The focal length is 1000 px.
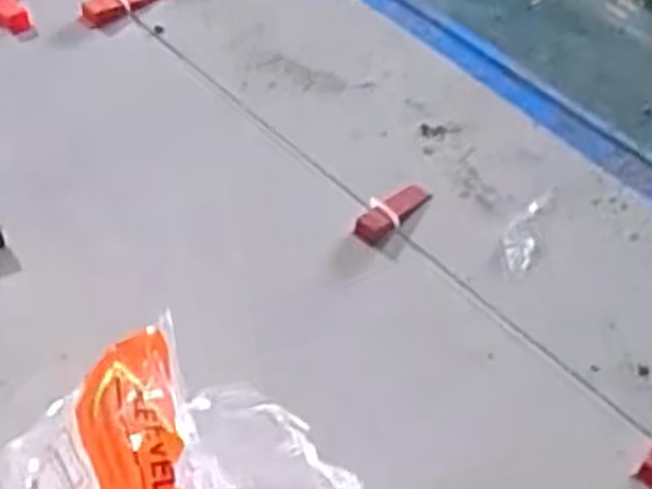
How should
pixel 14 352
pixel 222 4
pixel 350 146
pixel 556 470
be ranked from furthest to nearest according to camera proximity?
pixel 222 4, pixel 350 146, pixel 14 352, pixel 556 470

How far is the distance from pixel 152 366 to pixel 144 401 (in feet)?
0.10

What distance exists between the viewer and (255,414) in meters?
0.61

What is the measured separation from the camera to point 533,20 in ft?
3.08

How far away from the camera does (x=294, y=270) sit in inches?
28.76

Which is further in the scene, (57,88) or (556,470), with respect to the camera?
(57,88)

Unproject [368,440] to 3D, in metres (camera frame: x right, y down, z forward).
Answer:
(0.028, 0.126, 0.647)

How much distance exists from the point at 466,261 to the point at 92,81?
1.175ft

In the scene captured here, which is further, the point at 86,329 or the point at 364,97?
the point at 364,97

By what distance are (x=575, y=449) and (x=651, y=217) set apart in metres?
0.23

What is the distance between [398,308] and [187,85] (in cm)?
29.0

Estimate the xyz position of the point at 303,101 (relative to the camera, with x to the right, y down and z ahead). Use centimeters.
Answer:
(-1.9, -12.4, 86.9)

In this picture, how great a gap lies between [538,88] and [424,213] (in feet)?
0.61

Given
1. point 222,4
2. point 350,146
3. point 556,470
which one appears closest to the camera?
point 556,470

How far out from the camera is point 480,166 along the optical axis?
81.7cm

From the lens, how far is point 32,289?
2.345 ft

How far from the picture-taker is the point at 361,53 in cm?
89.0

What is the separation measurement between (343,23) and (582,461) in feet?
1.53

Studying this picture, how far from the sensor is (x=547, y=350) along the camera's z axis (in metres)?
0.69

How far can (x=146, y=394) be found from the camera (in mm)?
539

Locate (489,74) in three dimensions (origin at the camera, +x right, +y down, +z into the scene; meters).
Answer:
(0.147, -0.152, 0.890)

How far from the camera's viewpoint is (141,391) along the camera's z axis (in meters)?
0.54

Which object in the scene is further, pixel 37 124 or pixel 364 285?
pixel 37 124
